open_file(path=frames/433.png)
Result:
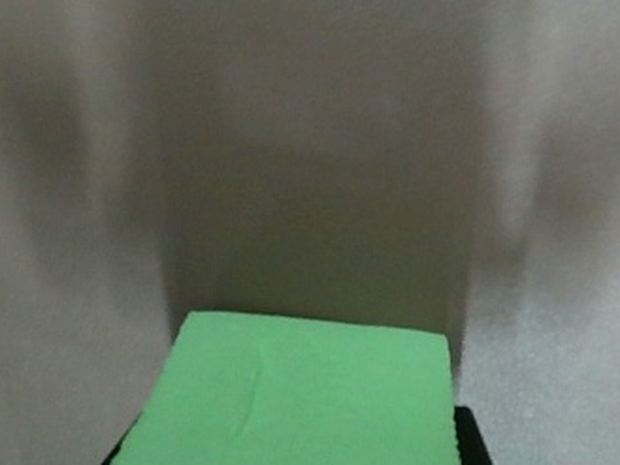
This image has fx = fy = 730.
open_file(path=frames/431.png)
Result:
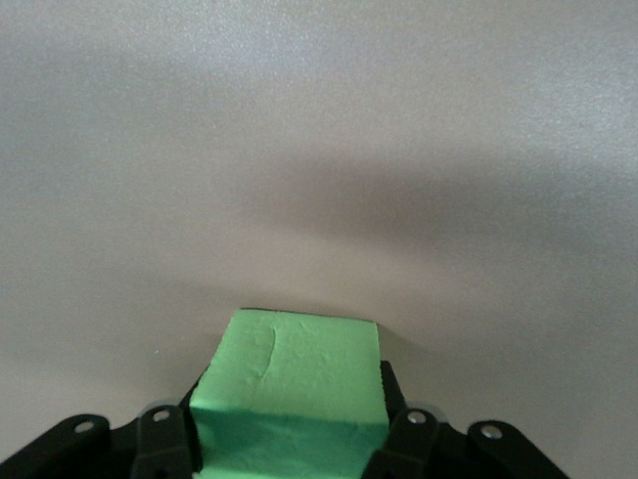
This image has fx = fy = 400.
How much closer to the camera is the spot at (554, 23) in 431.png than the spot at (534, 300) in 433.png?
3.4 centimetres.

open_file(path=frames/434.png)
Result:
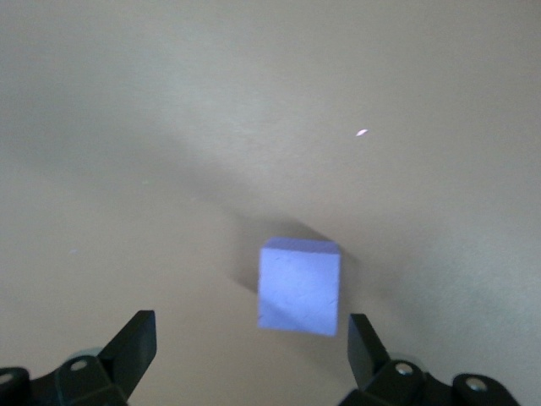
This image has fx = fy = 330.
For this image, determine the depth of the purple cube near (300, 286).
24.7 centimetres.

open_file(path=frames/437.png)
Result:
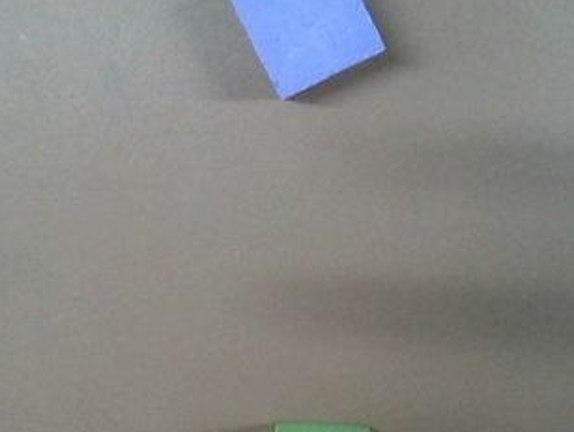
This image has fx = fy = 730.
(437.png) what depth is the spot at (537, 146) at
44.2 centimetres.

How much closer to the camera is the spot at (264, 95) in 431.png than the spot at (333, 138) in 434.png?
15.0 centimetres.

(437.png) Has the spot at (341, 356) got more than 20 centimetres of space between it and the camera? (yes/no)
Yes.

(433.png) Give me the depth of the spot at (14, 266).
18.1 centimetres.

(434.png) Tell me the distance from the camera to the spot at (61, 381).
9.7 centimetres.

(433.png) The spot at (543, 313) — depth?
16.2 centimetres.

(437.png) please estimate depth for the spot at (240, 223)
45.3 centimetres.

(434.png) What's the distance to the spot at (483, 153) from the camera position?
27.8 centimetres.

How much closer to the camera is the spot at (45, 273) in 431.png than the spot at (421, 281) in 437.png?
28.3 centimetres.

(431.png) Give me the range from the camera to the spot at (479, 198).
14.7 centimetres.

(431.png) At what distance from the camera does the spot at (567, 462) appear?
18.0 centimetres.

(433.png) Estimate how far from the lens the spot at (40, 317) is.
18.5 centimetres.

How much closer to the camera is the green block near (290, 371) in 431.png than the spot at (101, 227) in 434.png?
19.6 centimetres.

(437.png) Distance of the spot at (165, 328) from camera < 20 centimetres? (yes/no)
No.

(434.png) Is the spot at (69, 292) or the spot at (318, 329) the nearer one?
The spot at (318, 329).

